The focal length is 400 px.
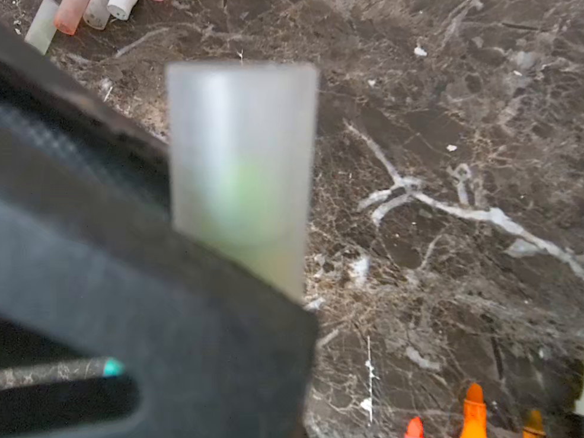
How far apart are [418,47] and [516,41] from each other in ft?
0.16

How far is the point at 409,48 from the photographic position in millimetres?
236

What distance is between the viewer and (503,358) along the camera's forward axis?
197 mm

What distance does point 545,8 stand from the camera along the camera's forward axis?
23.3cm

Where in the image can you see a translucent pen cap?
(240, 157)

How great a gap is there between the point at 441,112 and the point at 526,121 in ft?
0.13

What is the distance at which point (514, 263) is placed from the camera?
20.6cm

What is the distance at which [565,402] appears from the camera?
192mm

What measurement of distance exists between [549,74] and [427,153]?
0.239ft

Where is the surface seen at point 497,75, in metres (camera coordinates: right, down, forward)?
(0.108, -0.072, 0.227)

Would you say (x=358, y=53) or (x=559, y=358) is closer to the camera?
(x=559, y=358)

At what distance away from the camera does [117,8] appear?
253 mm

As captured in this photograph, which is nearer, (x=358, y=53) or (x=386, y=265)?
(x=386, y=265)

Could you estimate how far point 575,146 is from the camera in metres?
0.21

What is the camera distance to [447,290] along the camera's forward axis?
20.6 centimetres

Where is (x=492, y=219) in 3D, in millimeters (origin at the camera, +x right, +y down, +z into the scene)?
(96, -1, 211)

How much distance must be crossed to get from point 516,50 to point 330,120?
10.4 cm

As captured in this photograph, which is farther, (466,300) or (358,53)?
(358,53)
